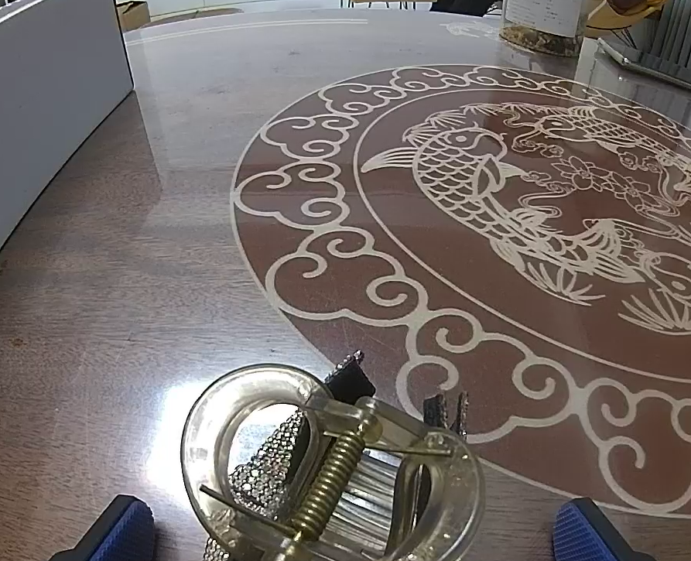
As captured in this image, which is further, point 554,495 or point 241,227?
point 241,227

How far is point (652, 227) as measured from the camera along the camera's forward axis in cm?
19.5

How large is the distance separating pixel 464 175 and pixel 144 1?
2.95m

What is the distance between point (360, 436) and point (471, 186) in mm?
160

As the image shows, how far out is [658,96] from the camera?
1.131 feet

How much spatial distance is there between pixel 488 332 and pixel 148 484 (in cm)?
11.3

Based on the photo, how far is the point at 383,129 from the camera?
247mm

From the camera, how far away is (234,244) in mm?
181

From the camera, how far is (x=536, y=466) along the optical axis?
0.12 metres

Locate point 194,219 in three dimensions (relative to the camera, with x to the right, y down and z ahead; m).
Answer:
(-0.063, -0.027, 0.193)

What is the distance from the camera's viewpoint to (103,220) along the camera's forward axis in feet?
0.65

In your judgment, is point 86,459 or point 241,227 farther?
point 241,227

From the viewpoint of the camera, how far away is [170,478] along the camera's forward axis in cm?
11.4

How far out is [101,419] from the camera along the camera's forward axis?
0.417 ft

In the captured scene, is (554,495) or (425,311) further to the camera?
(425,311)

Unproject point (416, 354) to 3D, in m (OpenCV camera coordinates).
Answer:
(0.022, 0.022, 0.143)

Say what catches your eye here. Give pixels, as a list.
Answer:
- hair clip [333,545]

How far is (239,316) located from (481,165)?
13.9 centimetres
